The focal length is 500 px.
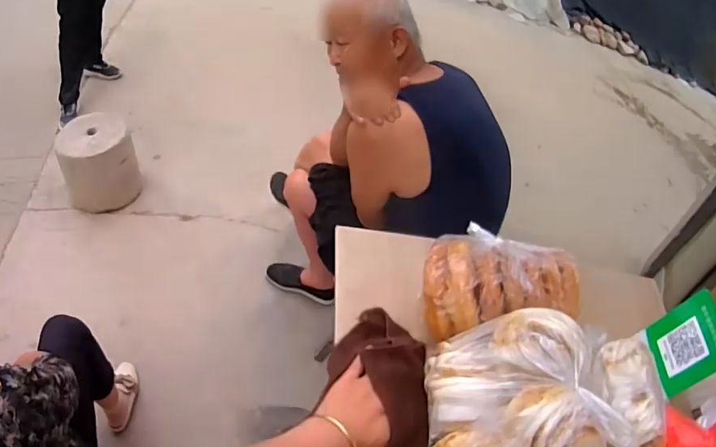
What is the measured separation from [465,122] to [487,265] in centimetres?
51.4

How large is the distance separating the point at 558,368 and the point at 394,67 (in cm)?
70.9

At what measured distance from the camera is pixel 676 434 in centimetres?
47.5

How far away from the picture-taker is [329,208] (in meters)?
1.277

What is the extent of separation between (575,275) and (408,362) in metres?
0.232

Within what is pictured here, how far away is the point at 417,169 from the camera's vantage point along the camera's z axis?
95.6 cm

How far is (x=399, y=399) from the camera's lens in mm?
496

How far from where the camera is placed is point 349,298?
1.983 feet

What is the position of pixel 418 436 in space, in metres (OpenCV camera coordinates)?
(0.070, 0.215, 0.479)

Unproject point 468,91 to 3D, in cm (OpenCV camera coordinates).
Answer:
(25.1, -29.3, 105.6)

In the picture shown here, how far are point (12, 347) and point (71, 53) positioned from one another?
1620 millimetres

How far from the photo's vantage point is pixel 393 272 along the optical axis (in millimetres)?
648

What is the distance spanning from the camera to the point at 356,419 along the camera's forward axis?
46.2 cm

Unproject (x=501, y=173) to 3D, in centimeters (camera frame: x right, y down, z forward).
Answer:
(32.6, -12.0, 109.3)

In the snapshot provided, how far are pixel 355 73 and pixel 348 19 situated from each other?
0.355ft

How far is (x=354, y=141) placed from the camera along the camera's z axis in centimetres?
96.7

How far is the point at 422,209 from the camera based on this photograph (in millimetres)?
1015
